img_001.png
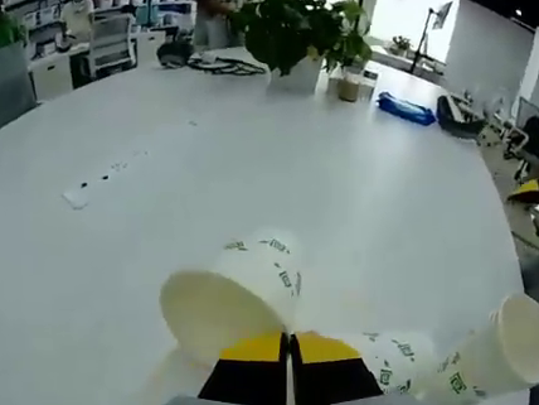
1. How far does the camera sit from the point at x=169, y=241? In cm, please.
25 cm
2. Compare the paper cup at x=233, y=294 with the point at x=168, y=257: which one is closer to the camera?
the paper cup at x=233, y=294
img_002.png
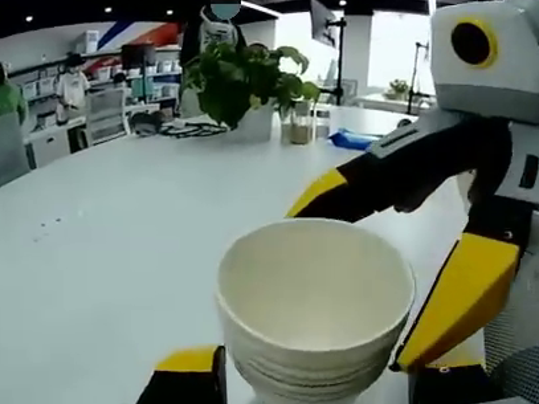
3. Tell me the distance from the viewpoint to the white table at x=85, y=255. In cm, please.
30 cm
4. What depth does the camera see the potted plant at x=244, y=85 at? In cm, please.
67 cm
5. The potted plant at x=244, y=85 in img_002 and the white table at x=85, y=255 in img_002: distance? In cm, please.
54 cm
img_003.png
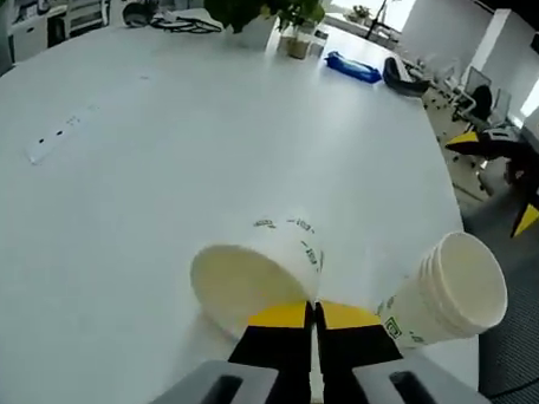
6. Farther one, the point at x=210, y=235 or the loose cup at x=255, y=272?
the point at x=210, y=235
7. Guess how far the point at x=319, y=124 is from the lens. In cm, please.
39 cm
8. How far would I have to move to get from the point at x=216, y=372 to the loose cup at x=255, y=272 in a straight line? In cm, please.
6 cm
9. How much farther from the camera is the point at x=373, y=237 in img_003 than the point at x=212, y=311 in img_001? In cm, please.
14 cm
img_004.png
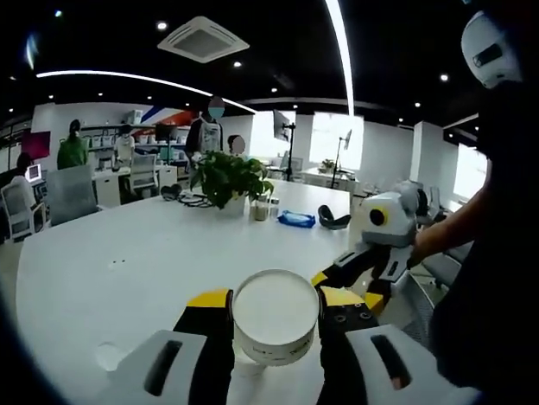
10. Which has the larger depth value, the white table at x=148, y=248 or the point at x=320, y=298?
the white table at x=148, y=248
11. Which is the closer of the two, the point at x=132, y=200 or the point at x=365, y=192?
the point at x=132, y=200
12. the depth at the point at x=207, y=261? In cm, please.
50 cm
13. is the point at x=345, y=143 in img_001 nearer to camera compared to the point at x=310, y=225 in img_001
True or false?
false
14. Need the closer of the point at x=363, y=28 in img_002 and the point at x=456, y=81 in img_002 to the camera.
the point at x=456, y=81 in img_002
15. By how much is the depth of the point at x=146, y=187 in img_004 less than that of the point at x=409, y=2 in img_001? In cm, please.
117 cm
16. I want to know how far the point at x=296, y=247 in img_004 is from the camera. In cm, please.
64 cm
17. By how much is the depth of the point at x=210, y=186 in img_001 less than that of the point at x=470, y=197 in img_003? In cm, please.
144 cm
